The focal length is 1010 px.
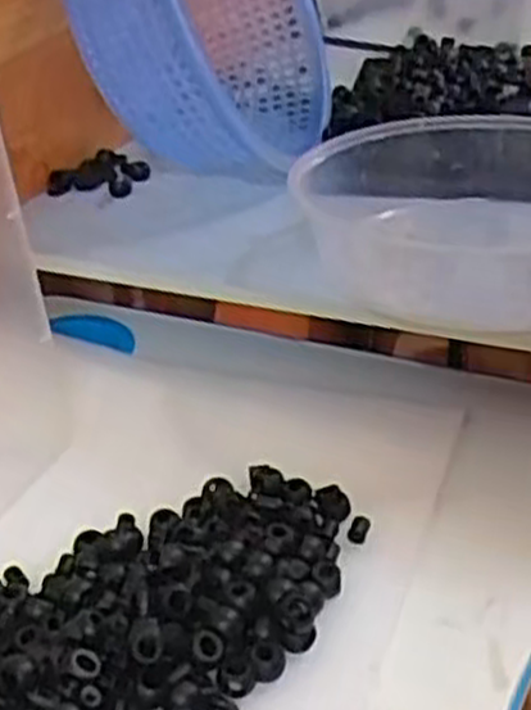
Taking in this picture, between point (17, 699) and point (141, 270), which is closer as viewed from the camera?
point (17, 699)

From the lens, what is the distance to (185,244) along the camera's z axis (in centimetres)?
69.3

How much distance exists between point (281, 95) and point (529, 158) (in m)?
0.273

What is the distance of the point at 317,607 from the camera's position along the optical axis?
47.7 cm

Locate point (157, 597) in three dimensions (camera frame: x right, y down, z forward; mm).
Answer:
(-50, 112, 460)

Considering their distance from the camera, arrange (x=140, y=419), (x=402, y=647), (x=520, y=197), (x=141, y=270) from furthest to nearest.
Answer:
(x=520, y=197)
(x=141, y=270)
(x=140, y=419)
(x=402, y=647)

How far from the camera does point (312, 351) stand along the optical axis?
27.81 inches

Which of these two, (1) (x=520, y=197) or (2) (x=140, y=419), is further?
(1) (x=520, y=197)

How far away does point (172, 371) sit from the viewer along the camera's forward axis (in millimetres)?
674

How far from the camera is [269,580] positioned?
1.543ft

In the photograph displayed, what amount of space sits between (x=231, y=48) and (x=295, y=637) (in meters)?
0.647

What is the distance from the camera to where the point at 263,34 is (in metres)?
0.939

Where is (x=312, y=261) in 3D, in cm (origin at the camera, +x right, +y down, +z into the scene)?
(3.0, -6.1, 66.1)

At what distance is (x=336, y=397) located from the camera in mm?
643

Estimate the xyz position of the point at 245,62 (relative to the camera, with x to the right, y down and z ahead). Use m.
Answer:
(-0.019, -0.274, 0.953)

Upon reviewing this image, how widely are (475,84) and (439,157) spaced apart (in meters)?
0.228

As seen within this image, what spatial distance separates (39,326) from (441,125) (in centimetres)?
34.2

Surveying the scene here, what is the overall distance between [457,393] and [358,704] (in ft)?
0.838

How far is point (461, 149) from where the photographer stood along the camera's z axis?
757mm

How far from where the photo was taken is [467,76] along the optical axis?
3.170 ft

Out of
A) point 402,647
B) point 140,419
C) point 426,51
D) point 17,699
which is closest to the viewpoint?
point 17,699

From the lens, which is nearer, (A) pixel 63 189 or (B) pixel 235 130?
(B) pixel 235 130

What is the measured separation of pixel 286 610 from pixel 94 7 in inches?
18.06
